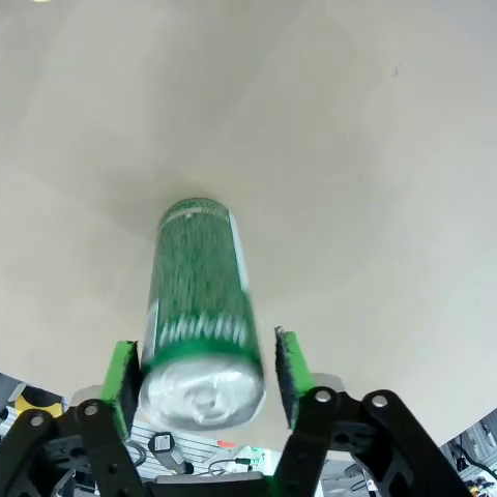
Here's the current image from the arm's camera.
### How wide is the green can from the gripper's point of view (cm)?
4.4 centimetres

### Camera-to-green can range (cm)?
13.1 centimetres

